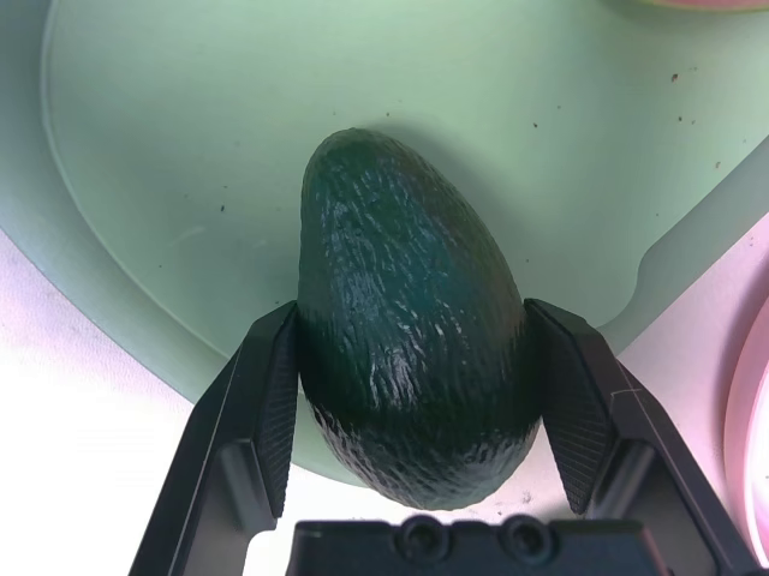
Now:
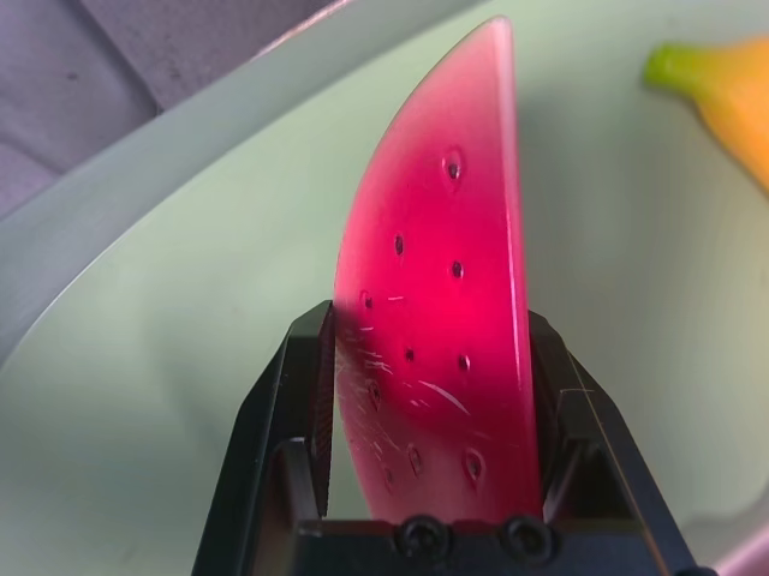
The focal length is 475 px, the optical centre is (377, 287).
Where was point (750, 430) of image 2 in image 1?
out of view
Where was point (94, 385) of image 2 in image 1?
[180, 44]
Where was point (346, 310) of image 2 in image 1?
moved
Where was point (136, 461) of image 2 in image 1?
[238, 122]
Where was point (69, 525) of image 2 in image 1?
[187, 198]
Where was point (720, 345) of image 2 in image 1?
out of view
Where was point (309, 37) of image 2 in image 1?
out of view
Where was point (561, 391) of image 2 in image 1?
on the gripper
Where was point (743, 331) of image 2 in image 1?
out of view
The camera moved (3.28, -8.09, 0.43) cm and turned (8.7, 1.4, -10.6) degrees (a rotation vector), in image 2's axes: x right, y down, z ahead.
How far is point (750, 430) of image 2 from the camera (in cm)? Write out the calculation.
In image 1: out of view, so can't triangulate
Estimated depth ≈ 15.0 cm
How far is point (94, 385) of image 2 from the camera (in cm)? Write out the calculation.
In image 1: (180, 44)
Lens distortion: small
Corrected for the turn = (180, 44) rotated by (-8.7, -1.4, 10.6) degrees = (219, 97)
Shift in y = 97 - 385 = -288 px
Pixels from centre = 97 - 287 = -190 px
Depth = (focal length · move down - pixels from centre · move ahead) / shift = (475 · (-8.09) - (-190) · 0.43) / (-288) = (-3842.75 - (-81.7)) / (-288) = -3761.05 / (-288) = 13.1 cm
